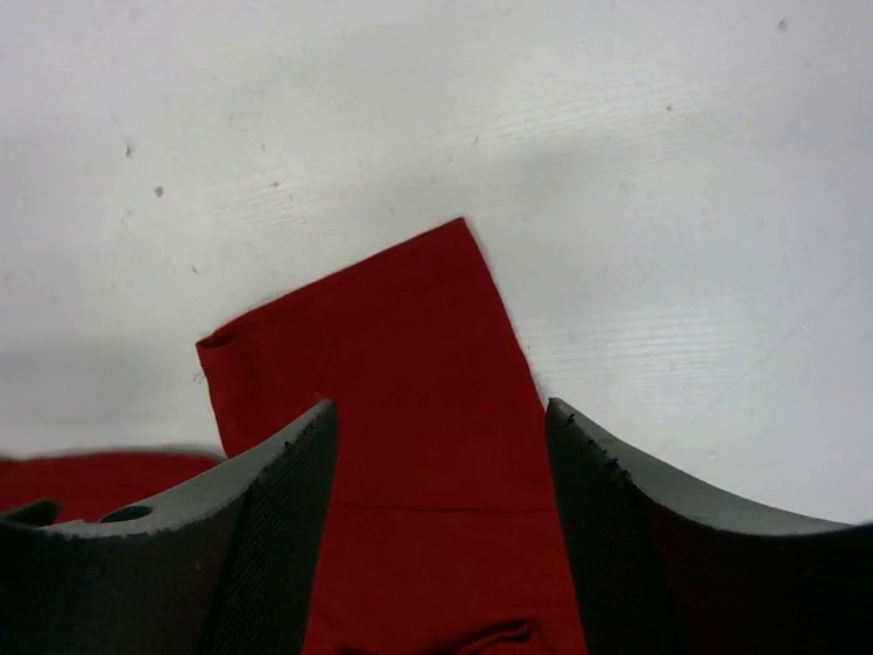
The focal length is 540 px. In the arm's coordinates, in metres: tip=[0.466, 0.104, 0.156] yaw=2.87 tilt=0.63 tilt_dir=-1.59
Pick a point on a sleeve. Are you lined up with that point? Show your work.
Sleeve: pixel (382, 355)
Spot straight below the gripper: (493, 300)
Gap right in the picture ~ -0.061 m
Gap up in the picture ~ -0.034 m
Picture right, in the arm's axes = (cos(yaw), sin(yaw)) = (cos(2.87), sin(2.87)) = (-0.963, 0.268)
Picture up, in the arm's axes = (-sin(yaw), cos(yaw)) = (-0.268, -0.963)
Move = gap right * picture right + gap up * picture up = -0.061 * (-0.963, 0.268) + (-0.034) * (-0.268, -0.963) = (0.068, 0.016) m
Target = tip + move = (0.466, 0.104) + (0.068, 0.016) = (0.534, 0.120) m
Distance to move = sqrt(0.068**2 + 0.016**2) = 0.070 m
Lined up (within 0.02 m)? 0.070 >= 0.02, so no
